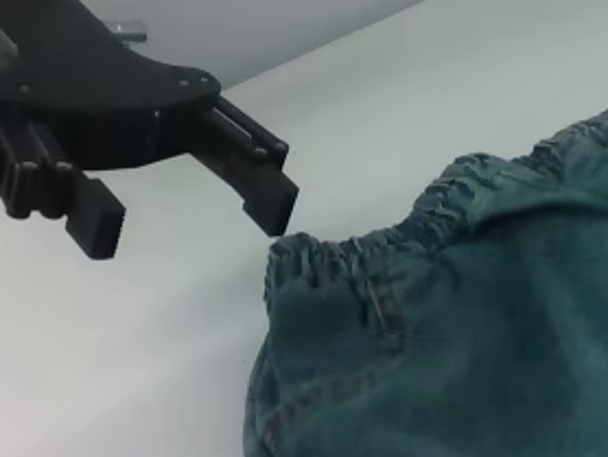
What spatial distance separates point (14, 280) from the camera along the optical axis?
812 mm

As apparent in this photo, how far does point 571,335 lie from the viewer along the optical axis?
51.6 centimetres

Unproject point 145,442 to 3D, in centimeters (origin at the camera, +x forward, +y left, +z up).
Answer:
(58.5, 6.7, -9.2)

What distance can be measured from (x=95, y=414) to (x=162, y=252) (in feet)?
0.51

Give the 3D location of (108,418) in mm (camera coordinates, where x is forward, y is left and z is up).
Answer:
(618, 87, -85)

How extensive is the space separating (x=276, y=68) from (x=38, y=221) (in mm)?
213

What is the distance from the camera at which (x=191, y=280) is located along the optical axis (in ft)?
2.35

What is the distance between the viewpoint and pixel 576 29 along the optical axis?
32.80 inches

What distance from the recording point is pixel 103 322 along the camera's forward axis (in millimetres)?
712

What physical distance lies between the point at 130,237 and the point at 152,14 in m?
0.22

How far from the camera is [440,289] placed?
0.57 metres

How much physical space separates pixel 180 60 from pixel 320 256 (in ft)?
1.34

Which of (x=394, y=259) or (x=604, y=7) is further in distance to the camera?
(x=604, y=7)

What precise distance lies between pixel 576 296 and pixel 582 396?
63mm

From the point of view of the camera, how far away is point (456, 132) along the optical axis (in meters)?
0.76

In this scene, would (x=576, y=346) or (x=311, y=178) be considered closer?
(x=576, y=346)

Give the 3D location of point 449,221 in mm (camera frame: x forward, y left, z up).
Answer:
(602, -66, 3)

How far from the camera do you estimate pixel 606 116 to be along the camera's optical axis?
0.64m

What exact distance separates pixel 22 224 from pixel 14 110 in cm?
42.3

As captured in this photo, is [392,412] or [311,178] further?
[311,178]

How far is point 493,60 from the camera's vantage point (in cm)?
84.1
